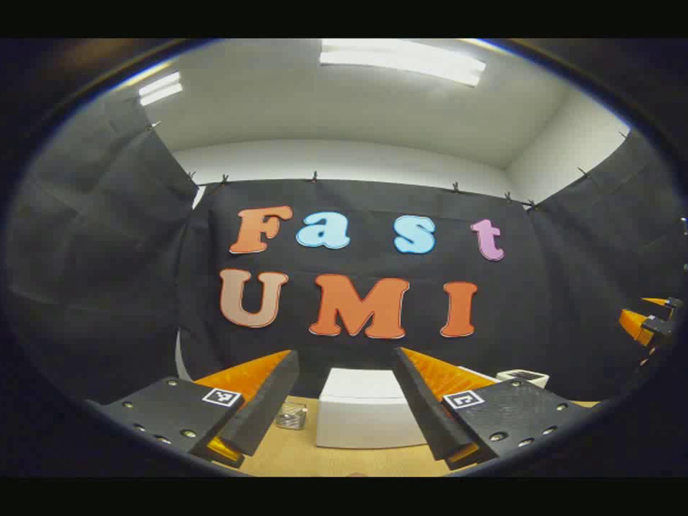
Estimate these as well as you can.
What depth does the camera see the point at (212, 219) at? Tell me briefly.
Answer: 0.861 m, roughly.
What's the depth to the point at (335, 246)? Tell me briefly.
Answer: I'd say 0.805 m.
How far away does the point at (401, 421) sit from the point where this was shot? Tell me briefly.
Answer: I'd say 0.261 m.
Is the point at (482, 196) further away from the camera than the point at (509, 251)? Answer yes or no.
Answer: yes
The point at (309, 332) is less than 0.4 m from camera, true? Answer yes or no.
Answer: no
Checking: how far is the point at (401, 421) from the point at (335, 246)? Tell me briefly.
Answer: It's about 0.649 m.
